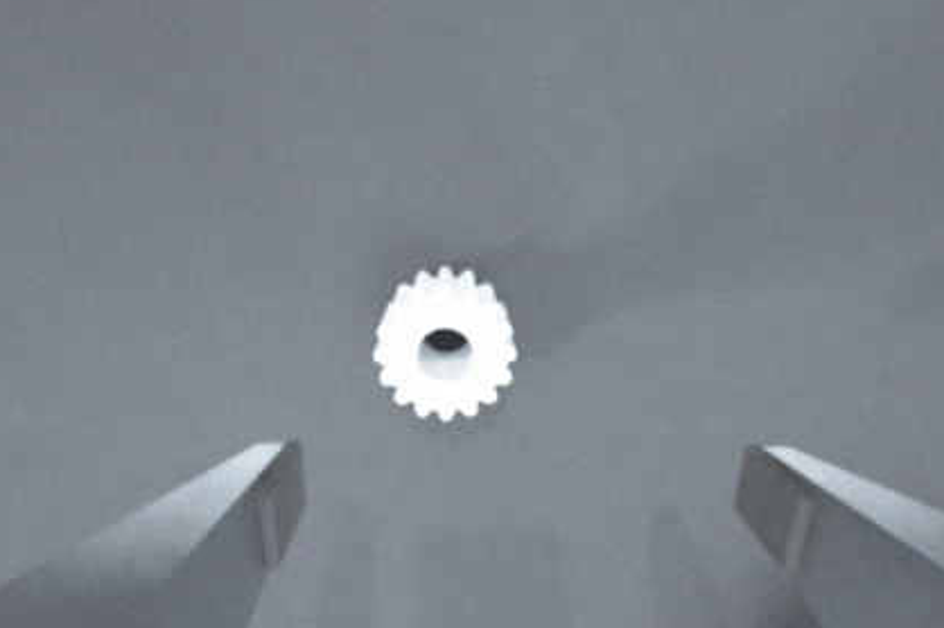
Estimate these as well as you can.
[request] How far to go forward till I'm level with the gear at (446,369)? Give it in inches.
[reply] ~1.5 in.
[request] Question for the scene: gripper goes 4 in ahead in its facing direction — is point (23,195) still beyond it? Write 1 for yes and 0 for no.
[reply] 0
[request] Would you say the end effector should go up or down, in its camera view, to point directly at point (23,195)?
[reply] Up.
